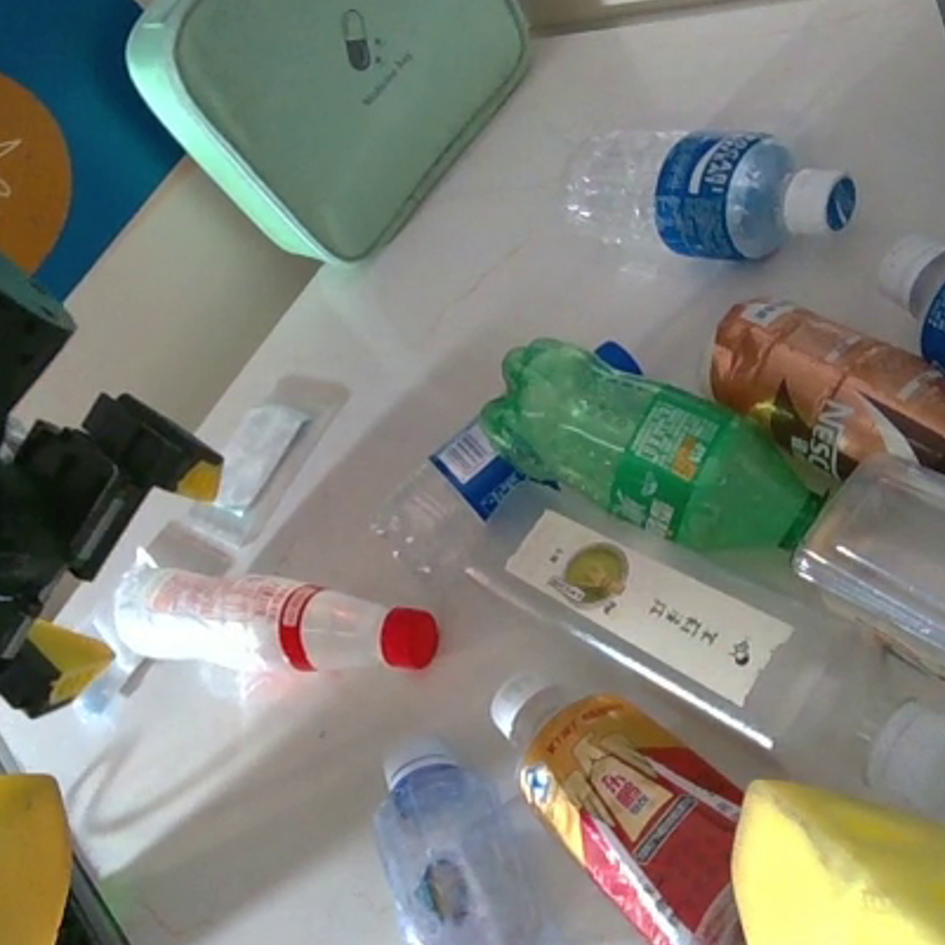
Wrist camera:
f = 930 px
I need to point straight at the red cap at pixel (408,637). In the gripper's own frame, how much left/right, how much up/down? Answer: 5 mm right and 199 mm down
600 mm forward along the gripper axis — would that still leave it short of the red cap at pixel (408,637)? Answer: no
